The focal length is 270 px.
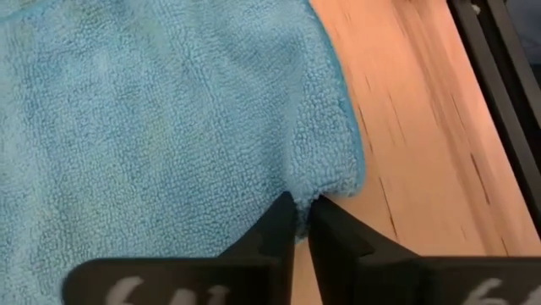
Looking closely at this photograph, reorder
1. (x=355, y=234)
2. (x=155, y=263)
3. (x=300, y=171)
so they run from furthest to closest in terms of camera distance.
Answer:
(x=300, y=171), (x=355, y=234), (x=155, y=263)

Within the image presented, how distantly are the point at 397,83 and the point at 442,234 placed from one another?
65 millimetres

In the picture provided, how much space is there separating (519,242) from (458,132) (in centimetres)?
4.9

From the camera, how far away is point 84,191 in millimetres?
106

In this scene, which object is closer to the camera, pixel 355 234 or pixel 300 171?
pixel 355 234

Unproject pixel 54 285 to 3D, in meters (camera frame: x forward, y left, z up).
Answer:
(0.101, 0.081, -0.048)

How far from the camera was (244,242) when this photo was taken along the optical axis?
2.56 inches

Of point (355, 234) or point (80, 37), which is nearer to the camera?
point (355, 234)

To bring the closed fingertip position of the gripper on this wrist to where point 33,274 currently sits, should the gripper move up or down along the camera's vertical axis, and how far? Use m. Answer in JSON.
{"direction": "down", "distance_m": 0.025}

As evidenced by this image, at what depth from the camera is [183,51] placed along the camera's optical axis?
113 mm

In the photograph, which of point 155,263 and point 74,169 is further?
point 74,169

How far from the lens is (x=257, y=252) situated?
0.061 meters

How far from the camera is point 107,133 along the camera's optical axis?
0.362 feet

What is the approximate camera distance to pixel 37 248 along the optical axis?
10.1cm

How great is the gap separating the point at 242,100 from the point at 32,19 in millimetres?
97

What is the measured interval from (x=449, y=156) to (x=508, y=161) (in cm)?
2.4

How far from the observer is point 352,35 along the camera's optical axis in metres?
0.122

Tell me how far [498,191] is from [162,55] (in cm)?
14.9

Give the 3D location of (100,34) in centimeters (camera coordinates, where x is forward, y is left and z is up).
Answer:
(11.5, 7.3, 5.1)

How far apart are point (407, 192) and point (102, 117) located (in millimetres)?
129

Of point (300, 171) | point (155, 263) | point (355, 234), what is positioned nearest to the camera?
point (155, 263)

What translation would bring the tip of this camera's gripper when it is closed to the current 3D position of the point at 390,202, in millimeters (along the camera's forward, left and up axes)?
(3, -38, -1)

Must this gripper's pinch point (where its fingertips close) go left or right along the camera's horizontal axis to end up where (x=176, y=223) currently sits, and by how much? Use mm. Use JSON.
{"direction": "left", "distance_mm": 48}

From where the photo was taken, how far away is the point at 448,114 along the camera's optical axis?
11.5cm

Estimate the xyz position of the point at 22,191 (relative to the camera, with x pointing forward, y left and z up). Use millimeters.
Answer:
(104, 96, -14)

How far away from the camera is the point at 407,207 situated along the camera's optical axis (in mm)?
112

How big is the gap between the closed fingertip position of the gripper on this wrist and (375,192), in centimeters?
3.3
